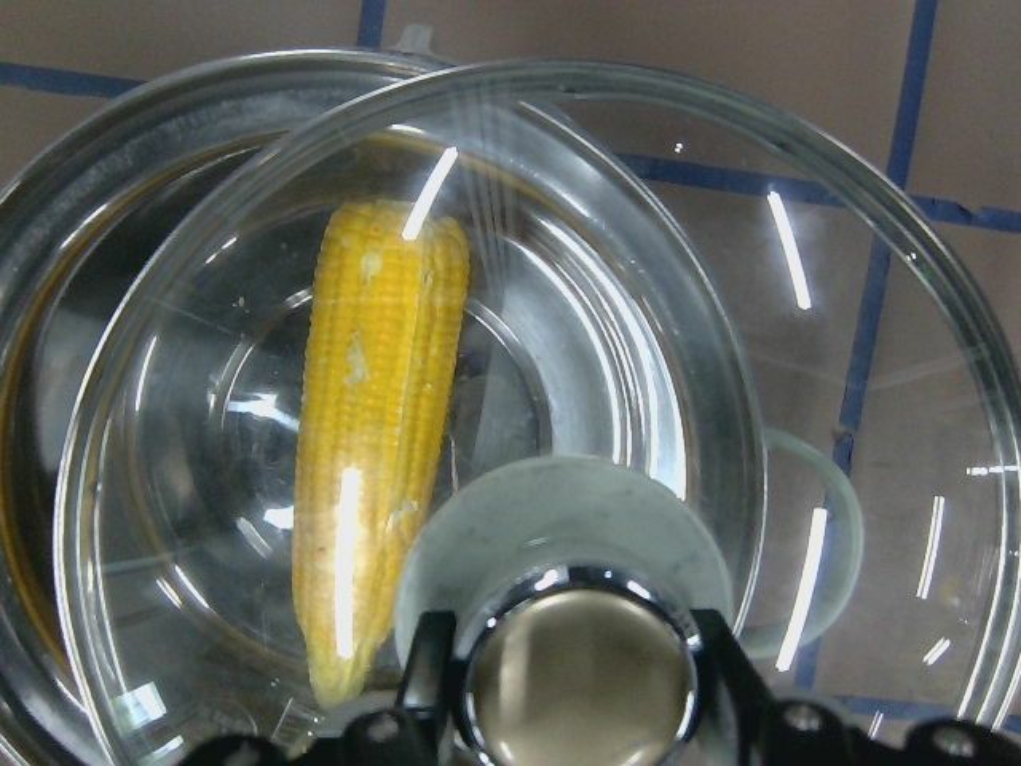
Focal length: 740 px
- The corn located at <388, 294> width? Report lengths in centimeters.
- It's about 4.6 cm across.
